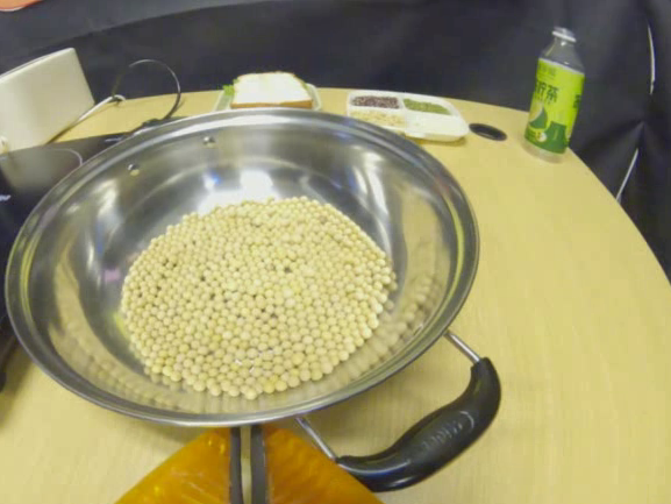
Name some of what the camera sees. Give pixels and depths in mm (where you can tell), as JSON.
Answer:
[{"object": "green bottle", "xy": [552, 90]}, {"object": "divided tray", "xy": [405, 112], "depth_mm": 486}, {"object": "steel pot", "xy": [145, 199], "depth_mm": 246}, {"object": "white toaster", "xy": [28, 96], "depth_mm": 378}, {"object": "wooden table", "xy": [575, 318]}]

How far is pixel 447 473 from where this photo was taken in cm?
16.0

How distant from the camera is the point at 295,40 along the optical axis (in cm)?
63.3

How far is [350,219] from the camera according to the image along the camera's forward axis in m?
0.260

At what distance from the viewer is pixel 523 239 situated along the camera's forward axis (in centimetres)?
30.8

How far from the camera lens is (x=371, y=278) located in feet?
0.747

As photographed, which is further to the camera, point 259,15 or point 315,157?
point 259,15

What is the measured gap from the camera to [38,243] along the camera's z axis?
0.170 meters

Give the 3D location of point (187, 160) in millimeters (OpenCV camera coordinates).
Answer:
(-109, -82, 262)

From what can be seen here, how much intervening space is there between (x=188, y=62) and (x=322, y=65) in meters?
0.276

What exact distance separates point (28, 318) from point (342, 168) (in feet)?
0.746

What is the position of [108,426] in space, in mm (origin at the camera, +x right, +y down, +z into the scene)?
(-125, 115, 164)

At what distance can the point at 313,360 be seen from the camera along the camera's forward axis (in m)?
0.188

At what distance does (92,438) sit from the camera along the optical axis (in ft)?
0.511

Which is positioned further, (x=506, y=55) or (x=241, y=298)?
(x=506, y=55)

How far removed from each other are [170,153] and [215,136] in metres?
0.038

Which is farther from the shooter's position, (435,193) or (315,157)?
(315,157)

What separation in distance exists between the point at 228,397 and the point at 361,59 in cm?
72.8
